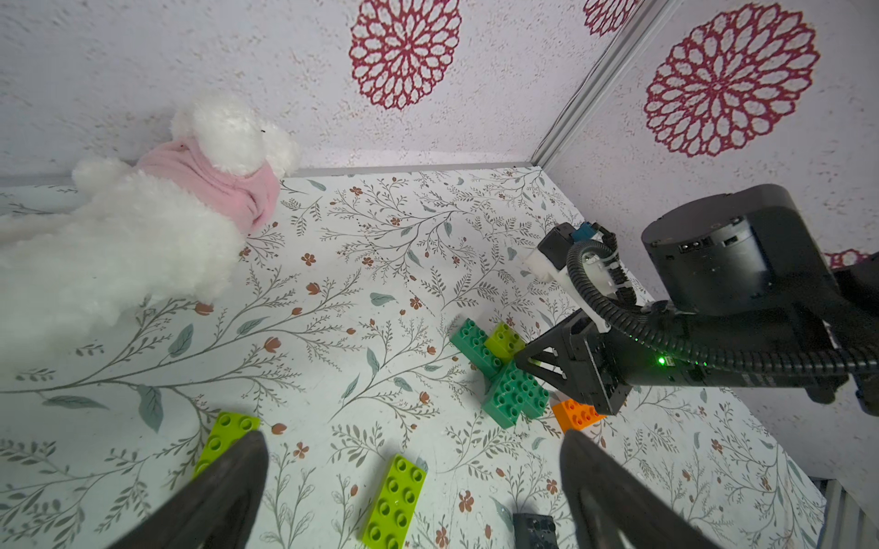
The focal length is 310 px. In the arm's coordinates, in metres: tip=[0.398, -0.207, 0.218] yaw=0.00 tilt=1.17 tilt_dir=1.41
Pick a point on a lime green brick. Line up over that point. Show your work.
Lime green brick: at (392, 515)
Where the gripper would land: (328, 499)
Error right in the image ≈ 0.050 m
Error up in the image ≈ -0.010 m
Image right, in the arm's axes = (cos(yaw), sin(yaw)) = (cos(0.00), sin(0.00)) = (1.000, 0.000)
Image up, in the arm's axes = (-sin(yaw), cos(yaw)) = (0.000, 1.000)
Move = error right × image right + error up × image up = 0.050 × (1.000, 0.000) + (-0.010) × (0.000, 1.000) = (0.050, -0.010) m
New position = tip + move = (0.398, -0.207) + (0.050, -0.010) = (0.448, -0.217) m
Distance to move = √(0.050² + (-0.010)²) = 0.051 m
Lined up before the move (within 0.02 m)? 0.051 ≥ 0.02, so no
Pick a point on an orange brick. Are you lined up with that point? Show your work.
Orange brick: at (575, 416)
Where the gripper would land: (328, 499)
Error right in the image ≈ 0.270 m
Error up in the image ≈ 0.079 m
Image right, in the arm's axes = (cos(yaw), sin(yaw)) = (cos(0.00), sin(0.00)) = (1.000, 0.000)
Image up, in the arm's axes = (-sin(yaw), cos(yaw)) = (0.000, 1.000)
Move = error right × image right + error up × image up = 0.270 × (1.000, 0.000) + 0.079 × (0.000, 1.000) = (0.270, 0.079) m
New position = tip + move = (0.398, -0.207) + (0.270, 0.079) = (0.668, -0.128) m
Distance to move = √(0.270² + 0.079²) = 0.281 m
Lined up (within 0.02 m)? 0.281 ≥ 0.02, so no
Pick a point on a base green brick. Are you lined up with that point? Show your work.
Base green brick: at (471, 338)
Where the gripper would land: (328, 499)
Error right in the image ≈ 0.144 m
Error up in the image ≈ 0.155 m
Image right, in the arm's axes = (cos(yaw), sin(yaw)) = (cos(0.00), sin(0.00)) = (1.000, 0.000)
Image up, in the arm's axes = (-sin(yaw), cos(yaw)) = (0.000, 1.000)
Move = error right × image right + error up × image up = 0.144 × (1.000, 0.000) + 0.155 × (0.000, 1.000) = (0.144, 0.155) m
New position = tip + move = (0.398, -0.207) + (0.144, 0.155) = (0.542, -0.052) m
Distance to move = √(0.144² + 0.155²) = 0.212 m
Lined up (within 0.02 m)? 0.212 ≥ 0.02, so no
